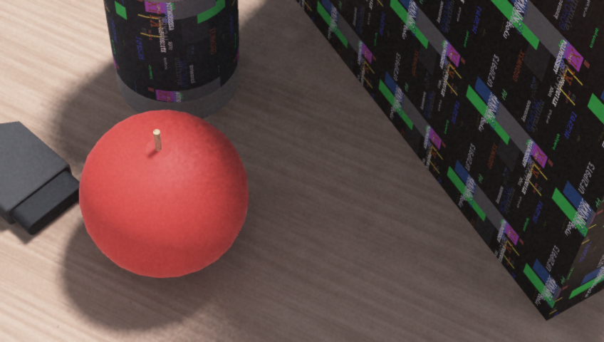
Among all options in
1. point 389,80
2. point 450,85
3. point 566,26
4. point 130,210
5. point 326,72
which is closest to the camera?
point 566,26

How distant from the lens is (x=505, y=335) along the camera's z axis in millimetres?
438

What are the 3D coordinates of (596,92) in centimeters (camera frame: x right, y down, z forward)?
(9.1, -2.4, 34.7)

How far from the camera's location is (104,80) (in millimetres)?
505

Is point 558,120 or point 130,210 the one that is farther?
point 130,210

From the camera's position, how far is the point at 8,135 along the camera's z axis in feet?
1.549

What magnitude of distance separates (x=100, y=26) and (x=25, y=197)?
0.106 m

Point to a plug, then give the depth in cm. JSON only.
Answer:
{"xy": [32, 179], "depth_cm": 46.0}

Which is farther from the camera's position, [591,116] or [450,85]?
[450,85]

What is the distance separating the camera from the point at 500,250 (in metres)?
0.451

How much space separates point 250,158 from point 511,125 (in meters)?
0.128

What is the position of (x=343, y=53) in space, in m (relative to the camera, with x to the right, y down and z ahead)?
(0.019, -0.054, 0.510)

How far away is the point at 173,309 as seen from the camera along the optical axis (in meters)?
0.440

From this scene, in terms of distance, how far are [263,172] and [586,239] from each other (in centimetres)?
14.7

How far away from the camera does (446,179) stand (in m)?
0.468

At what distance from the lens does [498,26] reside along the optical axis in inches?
15.03

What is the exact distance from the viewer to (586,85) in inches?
13.77

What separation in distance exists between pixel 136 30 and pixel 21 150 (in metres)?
0.073
